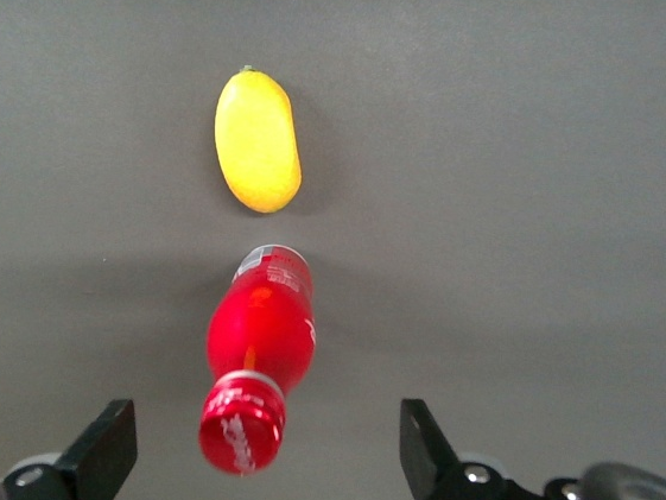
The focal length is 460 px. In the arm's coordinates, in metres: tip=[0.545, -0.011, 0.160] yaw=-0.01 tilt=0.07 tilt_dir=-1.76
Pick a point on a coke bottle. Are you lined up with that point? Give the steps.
Coke bottle: at (259, 346)
Spot straight below the gripper: (262, 408)
Error right in the image ≈ -0.003 m
Error up in the image ≈ 0.009 m
Image right, in the arm's axes = (cos(yaw), sin(yaw)) = (cos(-0.01), sin(-0.01)) = (1.000, -0.010)
Image up, in the arm's axes = (-sin(yaw), cos(yaw)) = (0.010, 1.000)
Move = error right * image right + error up * image up = -0.003 * (1.000, -0.010) + 0.009 * (0.010, 1.000) = (-0.003, 0.009) m
New position = tip + move = (0.545, -0.011) + (-0.003, 0.009) = (0.542, -0.002) m
Distance to move = sqrt((-0.003)^2 + 0.009^2) = 0.009 m
Lined up (within 0.02 m)? 0.009 < 0.02, so yes
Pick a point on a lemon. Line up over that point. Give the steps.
Lemon: at (257, 140)
Spot straight below the gripper: (262, 408)
Error right in the image ≈ -0.009 m
Error up in the image ≈ 0.094 m
Image right, in the arm's axes = (cos(yaw), sin(yaw)) = (cos(-0.01), sin(-0.01)) = (1.000, -0.010)
Image up, in the arm's axes = (-sin(yaw), cos(yaw)) = (0.010, 1.000)
Move = error right * image right + error up * image up = -0.009 * (1.000, -0.010) + 0.094 * (0.010, 1.000) = (-0.008, 0.094) m
New position = tip + move = (0.545, -0.011) + (-0.008, 0.094) = (0.537, 0.083) m
Distance to move = sqrt((-0.008)^2 + 0.094^2) = 0.094 m
Lined up before the move (within 0.02 m)? 0.094 >= 0.02, so no
